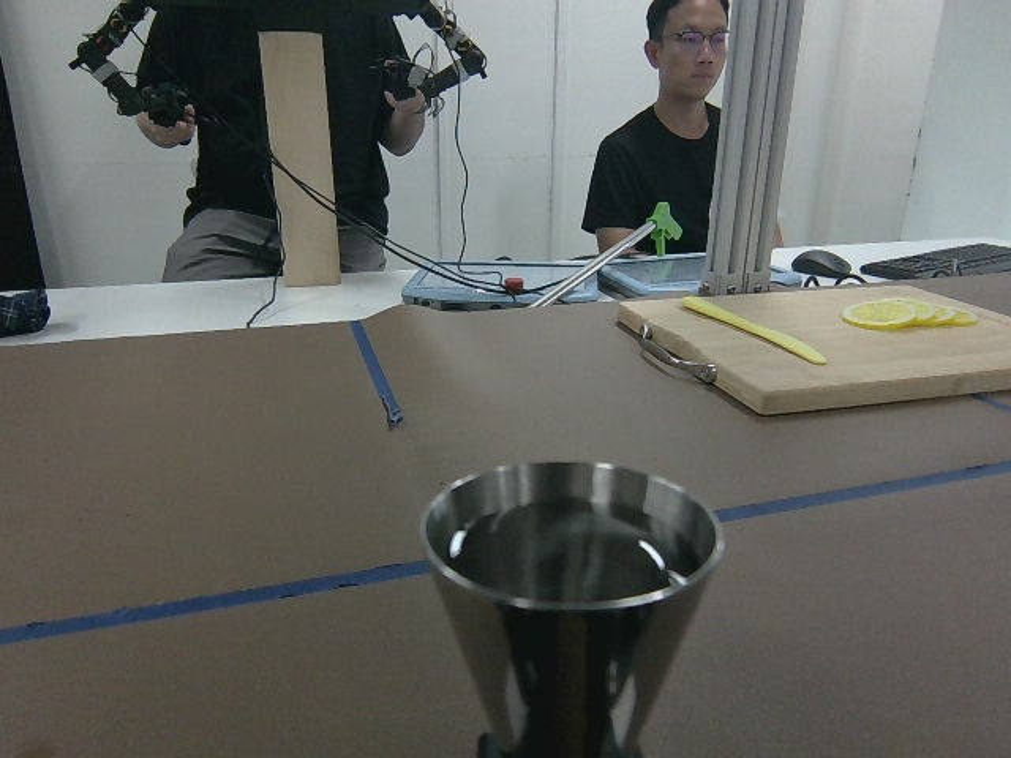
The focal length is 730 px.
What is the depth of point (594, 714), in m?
0.11
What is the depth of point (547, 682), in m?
0.11
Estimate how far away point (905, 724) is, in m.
0.24
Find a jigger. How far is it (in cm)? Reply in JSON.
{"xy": [572, 588], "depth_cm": 13.8}
